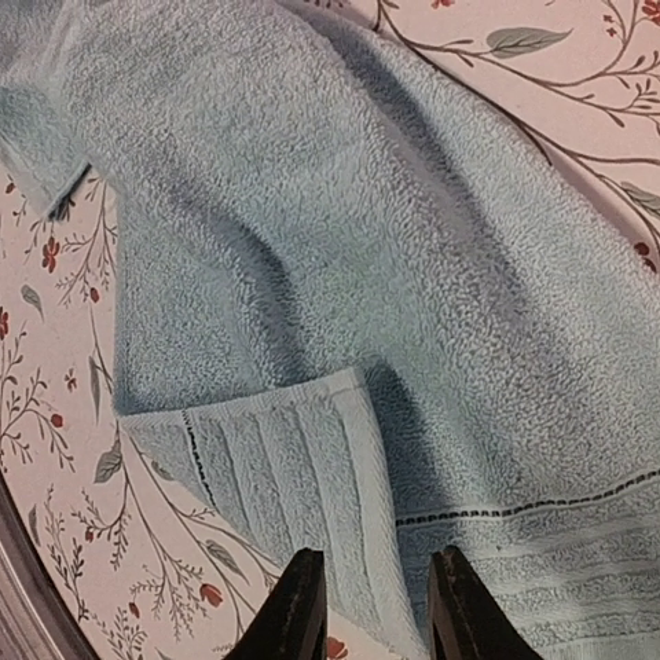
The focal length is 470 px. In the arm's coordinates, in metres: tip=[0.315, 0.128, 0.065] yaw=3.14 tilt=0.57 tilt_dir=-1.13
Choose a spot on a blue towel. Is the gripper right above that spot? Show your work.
Blue towel: at (393, 349)
Where the gripper would land: (420, 498)
Error right in the picture ≈ -0.007 m
Error up in the picture ≈ 0.048 m
Picture right, in the arm's axes = (cos(yaw), sin(yaw)) = (cos(3.14), sin(3.14)) = (-1.000, 0.002)
Picture up, in the arm's axes = (-sin(yaw), cos(yaw)) = (-0.002, -1.000)
Move = error right * picture right + error up * picture up = -0.007 * (-1.000, 0.002) + 0.048 * (-0.002, -1.000) = (0.007, -0.048) m
Target = tip + move = (0.315, 0.128) + (0.007, -0.048) = (0.322, 0.080) m
Distance to move = sqrt(0.007^2 + (-0.048)^2) = 0.049 m
Lined up (within 0.02 m)? 0.049 >= 0.02, so no
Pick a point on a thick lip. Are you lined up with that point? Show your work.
Thick lip: at (8, 591)
Where the gripper would land: (420, 498)
Error right in the picture ≈ -0.281 m
Error up in the picture ≈ -0.114 m
Picture right, in the arm's axes = (cos(yaw), sin(yaw)) = (cos(3.14), sin(3.14)) = (-1.000, 0.002)
Picture up, in the arm's axes = (-sin(yaw), cos(yaw)) = (-0.002, -1.000)
Move = error right * picture right + error up * picture up = -0.281 * (-1.000, 0.002) + (-0.114) * (-0.002, -1.000) = (0.281, 0.113) m
Target = tip + move = (0.315, 0.128) + (0.281, 0.113) = (0.596, 0.241) m
Distance to move = sqrt(0.281^2 + 0.113^2) = 0.303 m
Lined up (within 0.02 m)? 0.303 >= 0.02, so no
